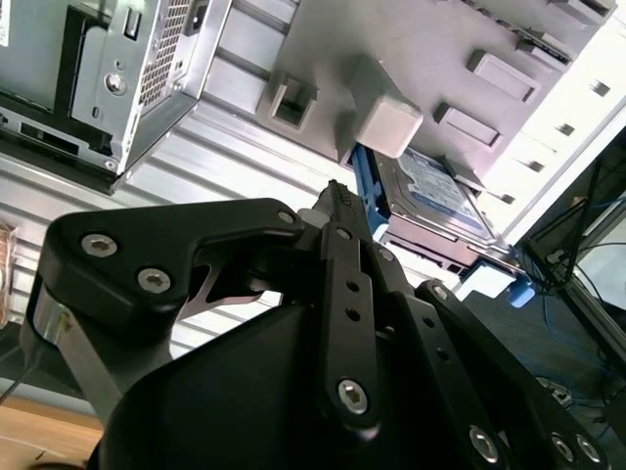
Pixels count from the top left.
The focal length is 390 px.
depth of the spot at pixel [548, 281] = 110.9 centimetres
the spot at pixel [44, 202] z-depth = 39.2 centimetres
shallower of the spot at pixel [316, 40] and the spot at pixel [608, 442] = the spot at pixel [316, 40]
